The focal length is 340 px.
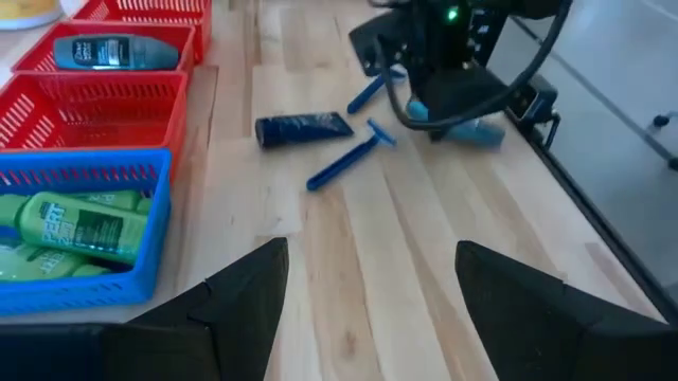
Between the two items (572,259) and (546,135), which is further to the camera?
(546,135)

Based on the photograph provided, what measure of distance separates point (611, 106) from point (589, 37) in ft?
3.012

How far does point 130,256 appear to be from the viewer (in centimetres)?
24.9

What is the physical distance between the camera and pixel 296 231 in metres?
0.298

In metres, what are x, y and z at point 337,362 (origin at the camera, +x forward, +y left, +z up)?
(0.236, 0.003, -0.116)

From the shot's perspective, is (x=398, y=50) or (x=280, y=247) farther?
(x=398, y=50)

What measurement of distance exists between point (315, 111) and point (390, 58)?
0.119 metres

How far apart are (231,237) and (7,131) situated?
220 mm

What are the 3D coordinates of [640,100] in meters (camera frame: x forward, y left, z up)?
(2.113, -1.858, 0.586)

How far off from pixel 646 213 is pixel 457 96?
176.6 cm

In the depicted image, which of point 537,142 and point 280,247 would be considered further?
point 537,142

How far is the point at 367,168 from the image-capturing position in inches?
13.73

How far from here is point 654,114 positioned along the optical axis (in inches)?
79.50

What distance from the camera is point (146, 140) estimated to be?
0.351 metres

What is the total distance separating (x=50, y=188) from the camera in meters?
0.277

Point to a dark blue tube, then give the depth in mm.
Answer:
(305, 128), 362 mm

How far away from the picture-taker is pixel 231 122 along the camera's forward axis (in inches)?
14.94

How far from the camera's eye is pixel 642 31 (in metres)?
2.717

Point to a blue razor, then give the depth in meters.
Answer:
(349,161), 0.348 meters
